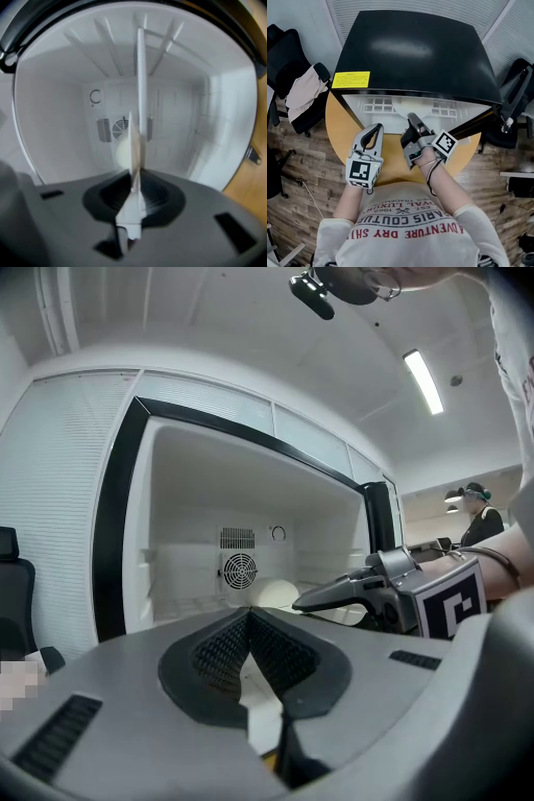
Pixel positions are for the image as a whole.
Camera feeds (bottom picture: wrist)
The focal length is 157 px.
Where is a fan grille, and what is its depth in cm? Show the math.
Pixel: (239, 570)
Edge pixels: (240, 553), (240, 589)
Size in the image = 589 − 553 = 36 px
Real size ≈ 8.1 cm
Distance = focal length × real size ÷ size in the image = 157 × 8.1 ÷ 36 = 35.3 cm
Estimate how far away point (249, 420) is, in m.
0.988
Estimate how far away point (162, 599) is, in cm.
26.3
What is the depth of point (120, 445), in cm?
8.6
